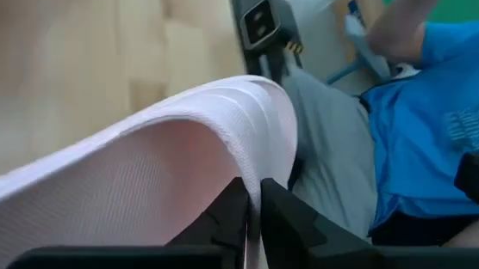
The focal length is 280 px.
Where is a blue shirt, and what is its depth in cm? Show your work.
Location: (438, 115)
Opposite edges: (434, 24), (434, 217)
Size in pixels = 217 - 24 = 193 px
Real size ~ 48.2 cm
Distance from the camera = focal length * real size / size in pixels = 280 * 48.2 / 193 = 69.9 cm
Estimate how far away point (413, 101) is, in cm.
72.8
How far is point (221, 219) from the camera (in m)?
0.070
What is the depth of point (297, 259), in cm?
6.3
